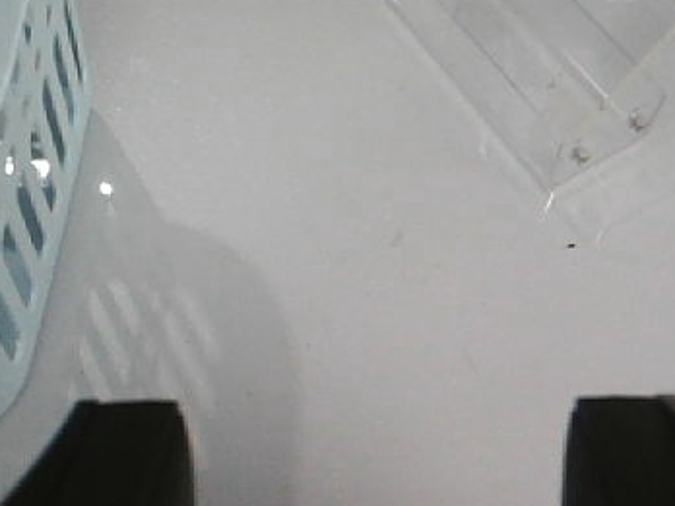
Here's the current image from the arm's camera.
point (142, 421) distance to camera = 110 millimeters.
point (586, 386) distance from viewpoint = 360 millimeters.
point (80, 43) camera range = 374 millimeters.
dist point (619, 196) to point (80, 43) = 227 millimeters.
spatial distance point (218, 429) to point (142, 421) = 247 millimeters.
